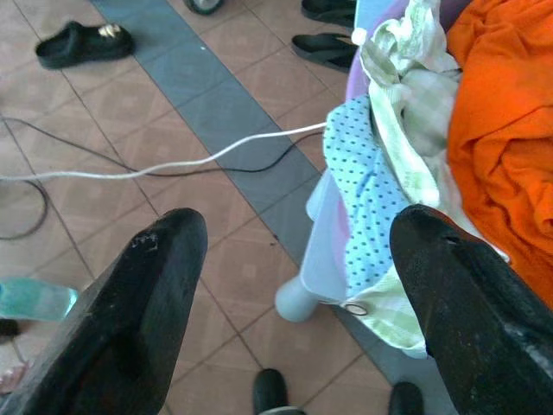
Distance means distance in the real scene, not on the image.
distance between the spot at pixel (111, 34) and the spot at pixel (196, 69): 24.4 cm
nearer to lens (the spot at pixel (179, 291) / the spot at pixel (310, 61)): the spot at pixel (179, 291)
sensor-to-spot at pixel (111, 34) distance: 93.8 cm
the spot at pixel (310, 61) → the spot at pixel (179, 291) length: 101.9 cm
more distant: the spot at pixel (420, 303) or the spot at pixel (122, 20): the spot at pixel (122, 20)
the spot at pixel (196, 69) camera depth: 97.3 cm
